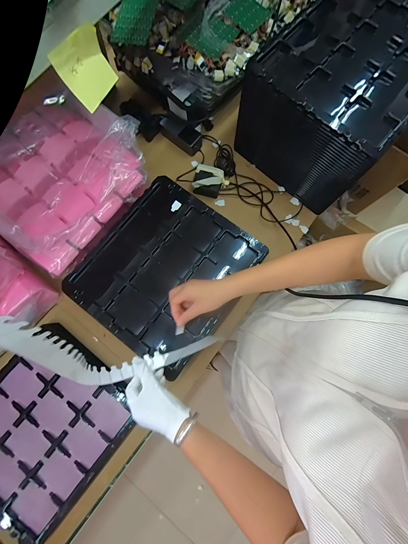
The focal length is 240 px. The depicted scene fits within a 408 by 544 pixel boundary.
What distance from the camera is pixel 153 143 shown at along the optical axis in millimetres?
730

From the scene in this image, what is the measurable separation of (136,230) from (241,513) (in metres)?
0.548

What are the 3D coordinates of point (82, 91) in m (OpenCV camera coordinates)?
(-0.169, -0.250, 0.331)

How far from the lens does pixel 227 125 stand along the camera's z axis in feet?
2.538

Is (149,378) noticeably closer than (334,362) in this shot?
No

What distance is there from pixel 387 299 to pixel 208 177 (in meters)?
0.544

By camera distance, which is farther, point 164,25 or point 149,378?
point 164,25

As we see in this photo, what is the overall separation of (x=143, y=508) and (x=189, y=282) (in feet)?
4.514

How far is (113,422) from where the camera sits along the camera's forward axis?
563 mm

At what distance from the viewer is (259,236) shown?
27.10 inches

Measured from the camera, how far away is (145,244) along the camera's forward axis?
0.573 m

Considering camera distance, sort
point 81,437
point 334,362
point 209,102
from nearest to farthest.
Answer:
point 334,362 → point 81,437 → point 209,102

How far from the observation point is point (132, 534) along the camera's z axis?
115.1 centimetres

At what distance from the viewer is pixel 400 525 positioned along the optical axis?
15.6 cm

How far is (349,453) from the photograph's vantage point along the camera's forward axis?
0.195 metres

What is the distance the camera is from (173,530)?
3.730 feet

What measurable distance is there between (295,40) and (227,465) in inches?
32.05

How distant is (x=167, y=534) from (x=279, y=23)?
199.1 cm

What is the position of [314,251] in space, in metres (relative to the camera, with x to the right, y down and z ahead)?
(0.184, -0.034, 0.398)

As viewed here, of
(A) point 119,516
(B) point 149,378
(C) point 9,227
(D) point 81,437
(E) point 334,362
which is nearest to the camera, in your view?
(E) point 334,362

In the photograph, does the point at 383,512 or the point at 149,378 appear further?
the point at 149,378

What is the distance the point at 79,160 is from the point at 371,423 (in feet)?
2.263

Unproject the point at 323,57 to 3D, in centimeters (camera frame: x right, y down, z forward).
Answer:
(25.3, -45.4, 50.4)
